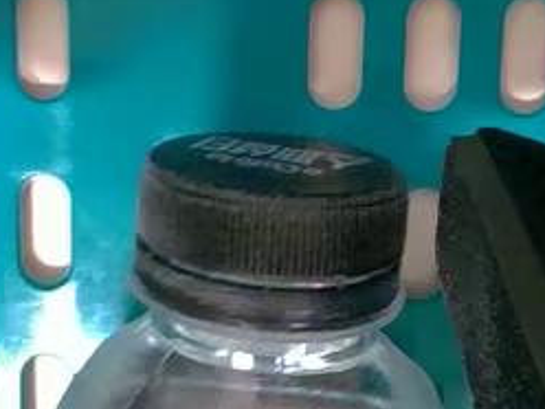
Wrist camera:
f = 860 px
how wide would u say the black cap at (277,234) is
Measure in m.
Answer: 0.038 meters
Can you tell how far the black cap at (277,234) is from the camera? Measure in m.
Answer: 0.112 meters
